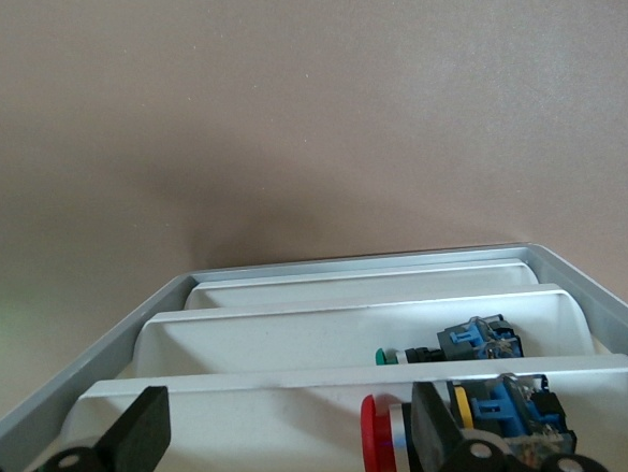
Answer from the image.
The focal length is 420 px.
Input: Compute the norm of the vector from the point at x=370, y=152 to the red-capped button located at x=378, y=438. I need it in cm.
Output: Looks like 20.2 centimetres.
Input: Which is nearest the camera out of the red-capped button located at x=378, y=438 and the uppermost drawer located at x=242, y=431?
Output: I'd say the red-capped button.
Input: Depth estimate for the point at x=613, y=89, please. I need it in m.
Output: I'd say 0.272 metres.
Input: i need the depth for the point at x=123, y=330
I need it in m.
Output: 0.253 metres or so.
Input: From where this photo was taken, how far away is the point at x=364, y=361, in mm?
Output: It's roughly 249 millimetres from the lens.
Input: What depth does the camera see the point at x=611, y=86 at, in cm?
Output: Estimated at 27.2 centimetres.
